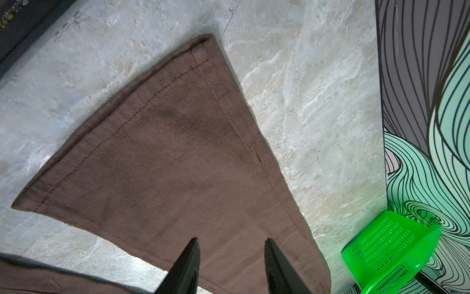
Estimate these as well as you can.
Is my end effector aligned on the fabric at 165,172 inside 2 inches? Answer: no
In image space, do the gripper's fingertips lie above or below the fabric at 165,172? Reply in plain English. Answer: In the image, the gripper's fingertips are below the fabric at 165,172.
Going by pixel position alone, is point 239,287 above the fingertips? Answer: No.
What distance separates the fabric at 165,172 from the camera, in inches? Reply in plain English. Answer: It's roughly 7.3 inches from the lens.
